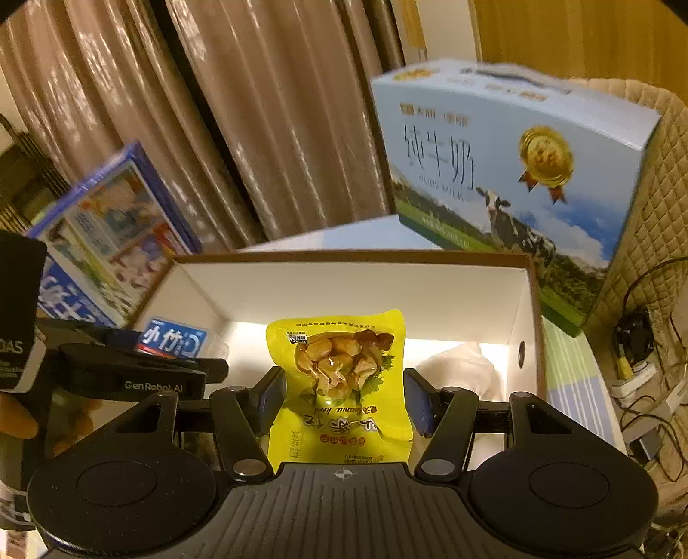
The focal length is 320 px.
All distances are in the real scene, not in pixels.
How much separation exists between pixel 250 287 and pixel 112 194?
23.7cm

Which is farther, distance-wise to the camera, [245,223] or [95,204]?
[245,223]

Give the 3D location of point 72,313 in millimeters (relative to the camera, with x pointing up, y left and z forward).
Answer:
(-25, 429, 375)

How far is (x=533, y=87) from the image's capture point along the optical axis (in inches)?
7.24

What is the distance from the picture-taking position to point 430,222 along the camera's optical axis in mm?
363

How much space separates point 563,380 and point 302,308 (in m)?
0.260

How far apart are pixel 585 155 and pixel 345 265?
0.196 m

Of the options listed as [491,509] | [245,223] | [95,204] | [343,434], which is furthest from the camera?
[245,223]

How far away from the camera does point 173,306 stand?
316 millimetres

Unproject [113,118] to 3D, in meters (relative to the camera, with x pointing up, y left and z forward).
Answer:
(0.801, 1.024, 0.987)

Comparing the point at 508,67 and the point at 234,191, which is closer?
the point at 508,67

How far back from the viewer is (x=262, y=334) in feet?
1.182

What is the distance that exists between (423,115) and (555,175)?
13.6cm

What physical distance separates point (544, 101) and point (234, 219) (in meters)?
1.406

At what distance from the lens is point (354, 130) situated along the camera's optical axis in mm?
1115

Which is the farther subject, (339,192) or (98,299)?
(339,192)

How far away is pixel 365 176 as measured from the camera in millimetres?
1271

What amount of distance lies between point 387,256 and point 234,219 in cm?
131.8

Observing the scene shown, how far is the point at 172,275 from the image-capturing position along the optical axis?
12.25 inches

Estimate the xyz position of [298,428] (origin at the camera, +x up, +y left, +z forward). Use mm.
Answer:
(-60, 21, 140)

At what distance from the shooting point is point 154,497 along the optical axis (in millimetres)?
42

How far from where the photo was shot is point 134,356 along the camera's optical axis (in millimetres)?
157

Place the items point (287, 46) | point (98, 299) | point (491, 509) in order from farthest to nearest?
1. point (287, 46)
2. point (98, 299)
3. point (491, 509)
